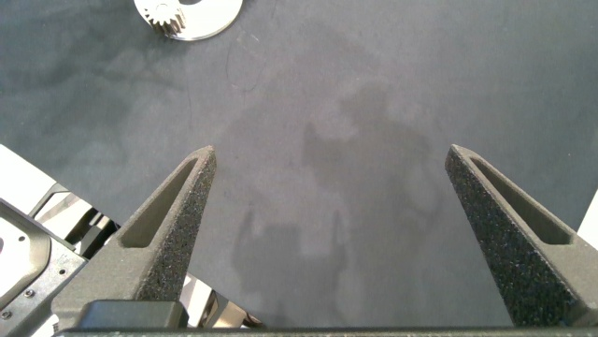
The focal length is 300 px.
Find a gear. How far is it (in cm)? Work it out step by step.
Position in the image: (164, 17)
Edge pixels: (146, 18), (184, 18)
Apparent span = 184 - 146 = 38 px
True span ≈ 4.6 cm
Depth = focal length · true span / apparent span = 300 · 4.6 / 38 = 36.3 cm
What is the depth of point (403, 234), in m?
0.37
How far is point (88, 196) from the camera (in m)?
0.35
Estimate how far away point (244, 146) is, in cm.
36.8
